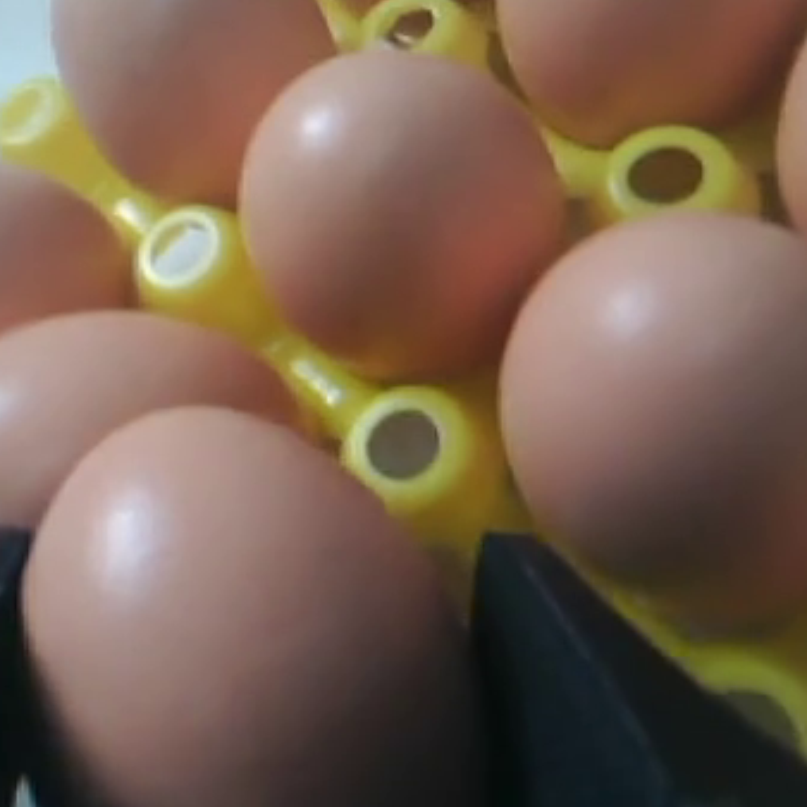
- TCP correction for the yellow tray at column 407, row 445: 19 mm right / 3 mm up
- gripper lateral delta to the brown egg at column 249, row 674: 1 mm left
- the yellow tray at column 407, row 445 distance along gripper axis: 32 mm
